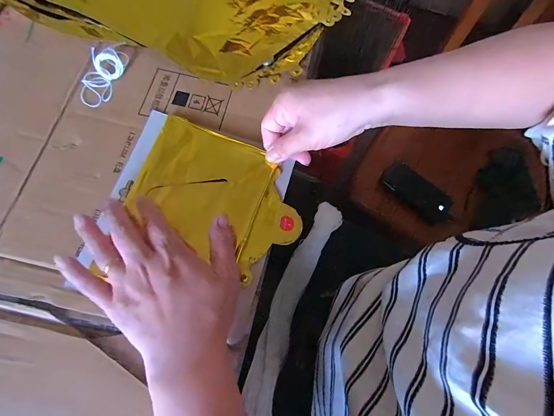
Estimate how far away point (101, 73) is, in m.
0.308
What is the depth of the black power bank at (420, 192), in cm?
65.5
